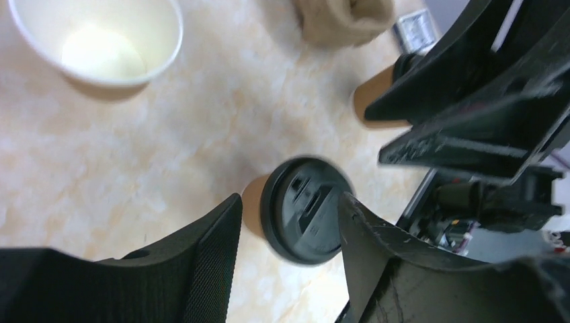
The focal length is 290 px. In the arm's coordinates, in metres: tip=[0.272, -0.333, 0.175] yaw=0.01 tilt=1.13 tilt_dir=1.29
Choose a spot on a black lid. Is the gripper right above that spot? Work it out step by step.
Black lid: at (305, 185)
Going straight down, the gripper lands at: (205, 205)
Error right in the image: about 0.050 m
Error up in the image: about 0.015 m
Image right, in the arm's axes = (cos(yaw), sin(yaw)) = (cos(0.01), sin(0.01)) = (1.000, 0.010)
Image up, in the arm's axes = (-sin(yaw), cos(yaw)) = (-0.010, 1.000)
Move = error right * image right + error up * image up = 0.050 * (1.000, 0.010) + 0.015 * (-0.010, 1.000) = (0.050, 0.015) m
Target = tip + move = (0.272, -0.333) + (0.050, 0.015) = (0.322, -0.318) m
Distance to move = sqrt(0.050^2 + 0.015^2) = 0.052 m
Lined up (within 0.02 m)? 0.052 >= 0.02, so no
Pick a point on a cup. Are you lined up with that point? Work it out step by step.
Cup: at (109, 40)
Going straight down, the gripper lands at: (205, 205)
Error right in the image: about -0.095 m
Error up in the image: about 0.142 m
Image right, in the arm's axes = (cos(yaw), sin(yaw)) = (cos(0.01), sin(0.01)) = (1.000, 0.010)
Image up, in the arm's axes = (-sin(yaw), cos(yaw)) = (-0.010, 1.000)
Move = error right * image right + error up * image up = -0.095 * (1.000, 0.010) + 0.142 * (-0.010, 1.000) = (-0.096, 0.141) m
Target = tip + move = (0.272, -0.333) + (-0.096, 0.141) = (0.176, -0.192) m
Distance to move = sqrt((-0.096)^2 + 0.141^2) = 0.171 m
Lined up (within 0.02 m)? 0.171 >= 0.02, so no
